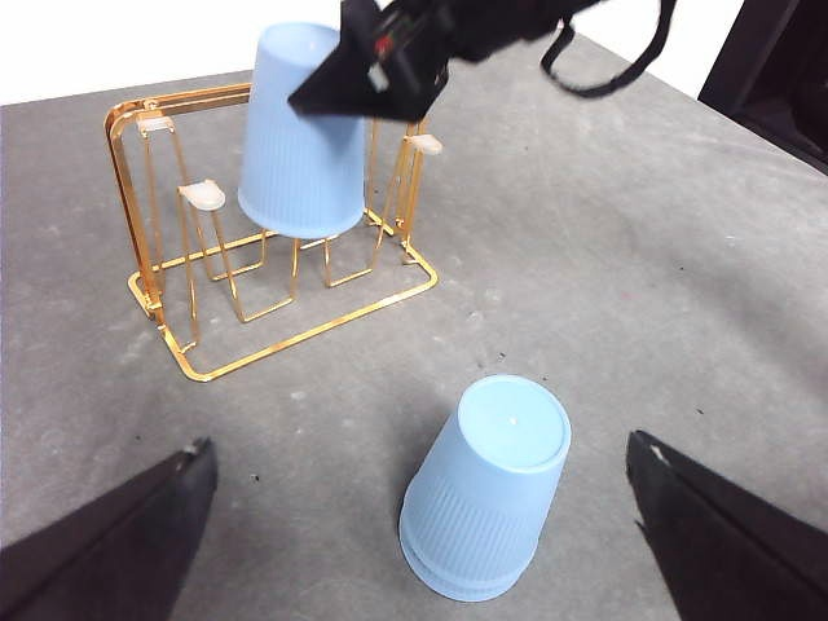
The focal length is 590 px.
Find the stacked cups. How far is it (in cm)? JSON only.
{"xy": [489, 485], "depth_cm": 27.9}
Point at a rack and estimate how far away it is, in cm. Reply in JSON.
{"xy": [246, 277], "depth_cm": 50.0}
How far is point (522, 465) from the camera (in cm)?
27.1
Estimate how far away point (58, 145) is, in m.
0.583
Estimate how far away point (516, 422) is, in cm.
28.5
